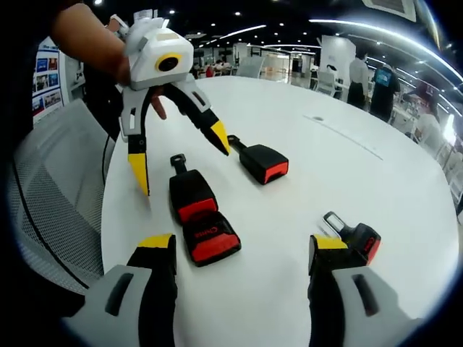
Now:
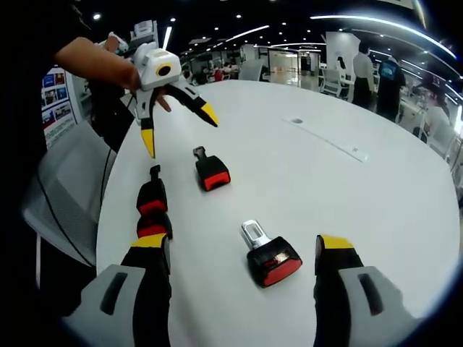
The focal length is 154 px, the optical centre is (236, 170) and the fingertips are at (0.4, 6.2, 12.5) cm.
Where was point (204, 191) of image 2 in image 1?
[260, 184]
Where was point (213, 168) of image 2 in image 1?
[272, 158]
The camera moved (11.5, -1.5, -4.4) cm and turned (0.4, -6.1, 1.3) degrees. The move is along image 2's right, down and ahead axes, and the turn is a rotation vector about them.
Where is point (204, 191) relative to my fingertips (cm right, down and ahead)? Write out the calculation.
In image 1: (260, 184)
Lens distortion: small
Corrected for the turn = (260, 184) rotated by (-0.4, 6.1, -1.3) degrees = (277, 185)
Shift in x = 277 - 204 = 73 px
Pixels from centre = 277 - 236 = 41 px
Depth = (focal length * move right - pixels from centre * move ahead) / shift = (154 * 11.5 - 41 * (-4.4)) / 73 = (1771 - (-180.4)) / 73 = 1951.4 / 73 = 26.7 cm
Right of the camera ~ -5.7 cm
Down from the camera ~ 3.8 cm
From the fingertips = (right, down, depth) - fingertips = (-5.7, 3.8, 26.7) - (0.4, 6.2, 12.5) = (-6.1, -2.4, 14.2) cm
Is that point where the fingertips would close? no
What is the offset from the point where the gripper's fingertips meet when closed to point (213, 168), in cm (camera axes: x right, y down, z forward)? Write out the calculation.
In image 1: (272, 158)
Lens distortion: small
Corrected for the turn = (272, 158) rotated by (-0.4, 6.1, -1.3) degrees = (289, 158)
Shift in x = 289 - 213 = 76 px
Pixels from centre = 289 - 236 = 53 px
Depth = (focal length * move right - pixels from centre * move ahead) / shift = (154 * 11.5 - 53 * (-4.4)) / 76 = (1771 - (-233.2)) / 76 = 2004.2 / 76 = 26.4 cm
Right of the camera = (x - centre x) * depth / focal length = (213 - 236) * 26.4 / 154 = -3.9 cm
Down from the camera = (y - centre y) * depth / focal length = (168 - 170) * 26.4 / 154 = -0.3 cm
From the fingertips = (right, down, depth) - fingertips = (-3.9, -0.3, 26.4) - (0.4, 6.2, 12.5) = (-4.3, -6.5, 13.9) cm
Is that point where the fingertips would close? no
